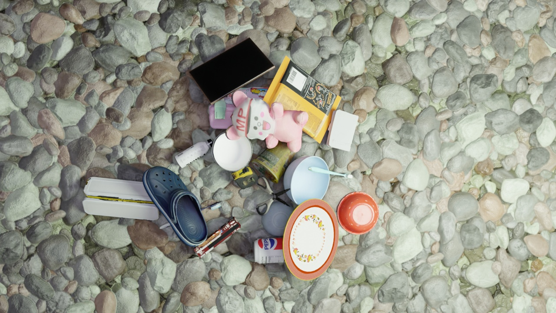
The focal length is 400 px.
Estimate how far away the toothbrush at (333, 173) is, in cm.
114.9
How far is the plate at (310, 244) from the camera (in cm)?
113.3
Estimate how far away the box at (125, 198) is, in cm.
113.7
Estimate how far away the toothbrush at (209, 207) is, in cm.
115.6
